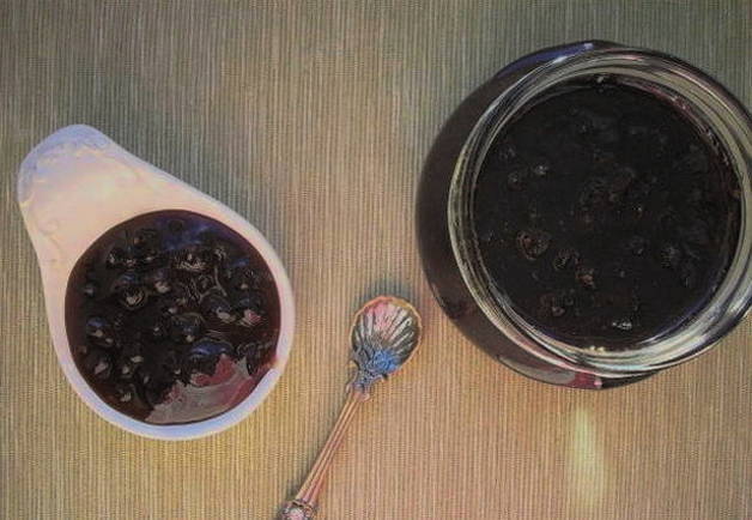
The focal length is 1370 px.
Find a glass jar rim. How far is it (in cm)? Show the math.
Pixel: (693, 107)
Edges: (602, 375), (626, 49)
Size in the image = √((626 − 602)² + (375 − 49)²) = 327 px
Real size ≈ 8.3 cm
Distance = focal length × real size ÷ size in the image = 1370 × 8.3 ÷ 327 = 34.8 cm
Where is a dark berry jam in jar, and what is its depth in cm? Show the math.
Pixel: (605, 215)
Edges: (507, 126), (705, 303)
Size in the image = √((705 − 507)² + (303 − 126)²) = 266 px
Real size ≈ 6.9 cm
Distance = focal length × real size ÷ size in the image = 1370 × 6.9 ÷ 266 = 35.5 cm
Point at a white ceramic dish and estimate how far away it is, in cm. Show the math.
Pixel: (102, 201)
Edges: (44, 139), (243, 417)
Size in the image = √((243 − 44)² + (417 − 139)²) = 342 px
Real size ≈ 9.6 cm
Distance = focal length × real size ÷ size in the image = 1370 × 9.6 ÷ 342 = 38.5 cm
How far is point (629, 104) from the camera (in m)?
0.36
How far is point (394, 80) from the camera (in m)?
0.41
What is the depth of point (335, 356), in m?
0.41
